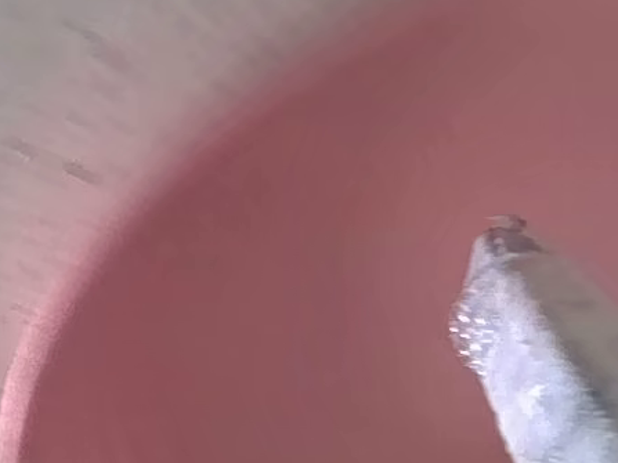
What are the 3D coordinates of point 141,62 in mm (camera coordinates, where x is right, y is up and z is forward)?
(-28, 28, 148)

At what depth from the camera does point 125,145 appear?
0.509 feet

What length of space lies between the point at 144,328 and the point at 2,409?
37 mm

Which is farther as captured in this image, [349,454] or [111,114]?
[349,454]

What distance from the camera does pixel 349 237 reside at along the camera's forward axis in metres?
0.177

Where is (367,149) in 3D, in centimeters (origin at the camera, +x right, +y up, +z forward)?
(0.9, 1.4, 16.6)

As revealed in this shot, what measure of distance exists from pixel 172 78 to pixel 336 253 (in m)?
0.049

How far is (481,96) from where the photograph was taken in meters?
0.167

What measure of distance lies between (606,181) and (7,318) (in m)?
0.119

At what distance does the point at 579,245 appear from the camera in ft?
0.651

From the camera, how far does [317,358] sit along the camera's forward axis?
19.2 centimetres

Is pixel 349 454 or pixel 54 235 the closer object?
pixel 54 235

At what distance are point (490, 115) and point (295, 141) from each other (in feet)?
0.118

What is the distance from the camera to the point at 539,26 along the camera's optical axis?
6.30 inches

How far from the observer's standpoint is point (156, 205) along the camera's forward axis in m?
0.154

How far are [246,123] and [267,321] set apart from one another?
0.153 ft

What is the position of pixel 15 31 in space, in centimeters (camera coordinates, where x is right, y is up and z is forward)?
(-4.7, 3.2, 13.9)

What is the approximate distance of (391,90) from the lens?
0.160 meters

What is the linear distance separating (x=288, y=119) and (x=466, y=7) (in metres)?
0.032

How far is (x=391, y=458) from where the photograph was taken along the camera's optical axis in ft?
0.713
